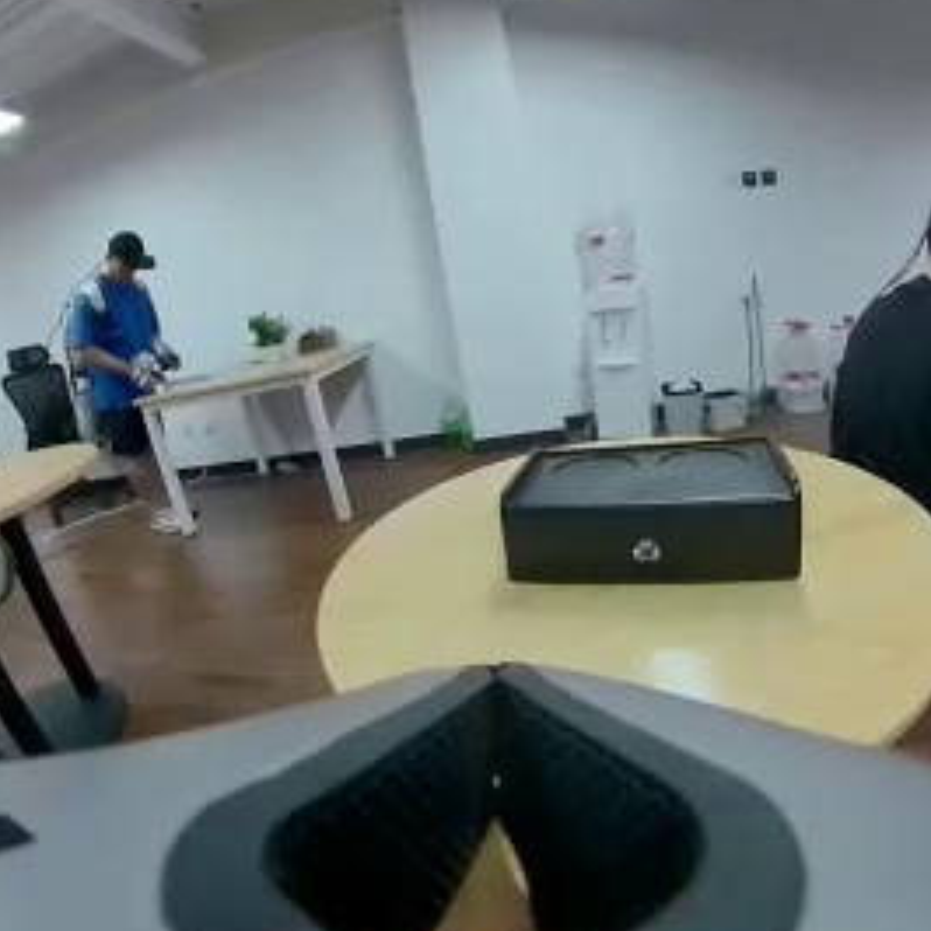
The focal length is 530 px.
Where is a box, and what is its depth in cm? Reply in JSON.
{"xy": [656, 512], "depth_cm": 38.9}
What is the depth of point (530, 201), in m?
2.610
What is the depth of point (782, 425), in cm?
254.0
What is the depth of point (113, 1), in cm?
180.2
